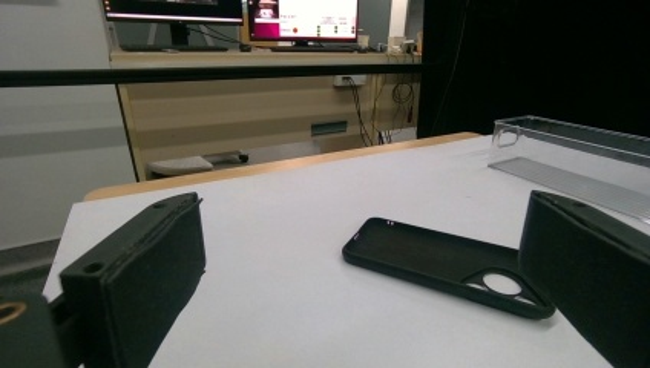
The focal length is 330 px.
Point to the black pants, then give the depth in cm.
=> The camera can't see the black pants from here.
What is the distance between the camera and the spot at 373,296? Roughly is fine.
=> It's 25 centimeters away.
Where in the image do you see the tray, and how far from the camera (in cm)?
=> 572,158, 43 centimeters
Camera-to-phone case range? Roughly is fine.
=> Its depth is about 29 centimeters.
